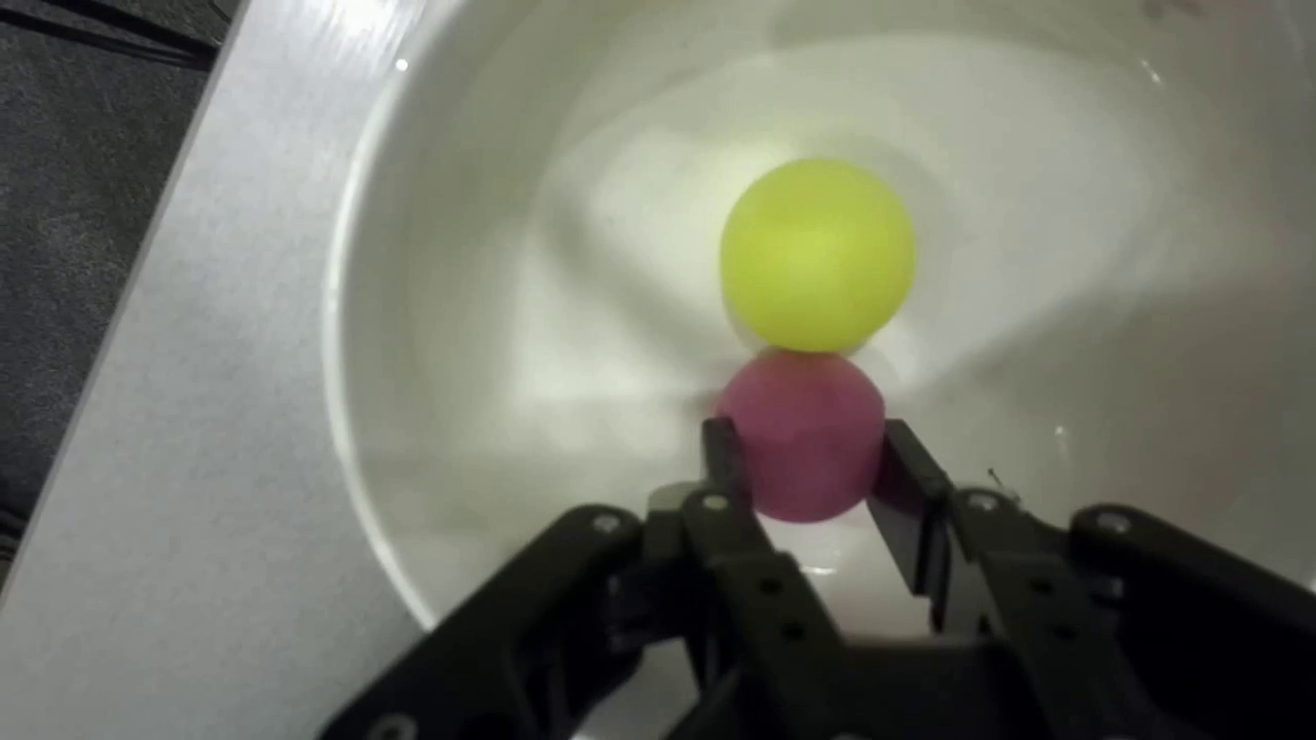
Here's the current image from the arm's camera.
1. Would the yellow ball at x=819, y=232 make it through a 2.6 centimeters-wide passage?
no
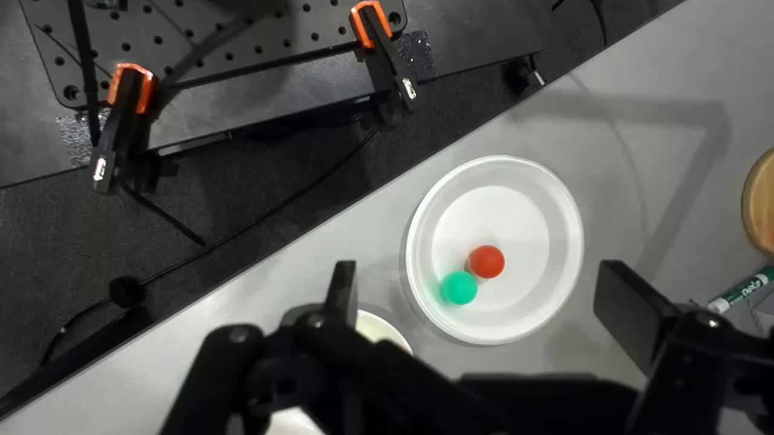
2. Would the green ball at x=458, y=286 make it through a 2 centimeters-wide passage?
no
